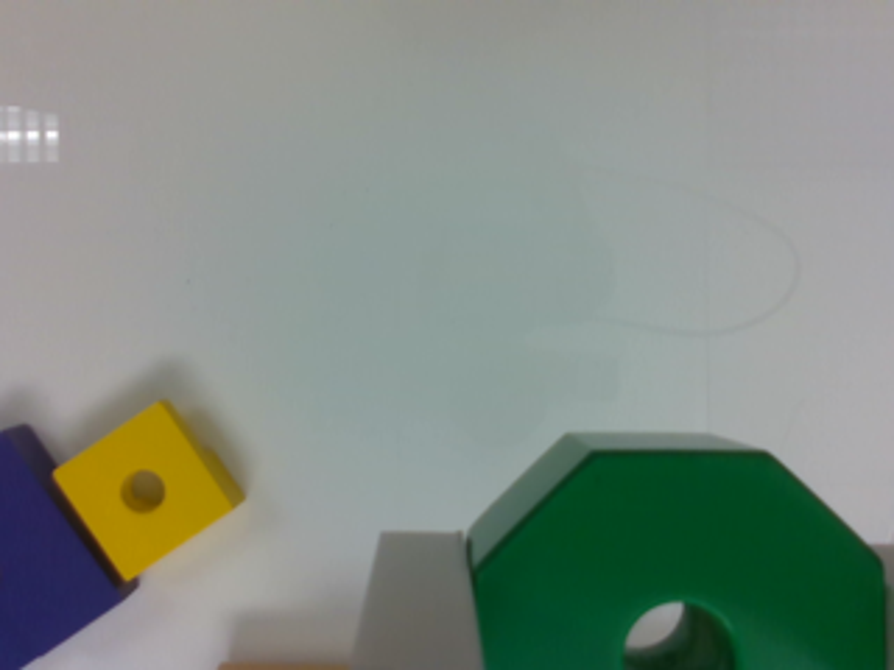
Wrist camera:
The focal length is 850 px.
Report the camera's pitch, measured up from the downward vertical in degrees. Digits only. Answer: 2
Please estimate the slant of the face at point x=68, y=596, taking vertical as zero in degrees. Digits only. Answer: 88
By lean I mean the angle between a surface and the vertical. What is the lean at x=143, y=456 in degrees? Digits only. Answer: 89
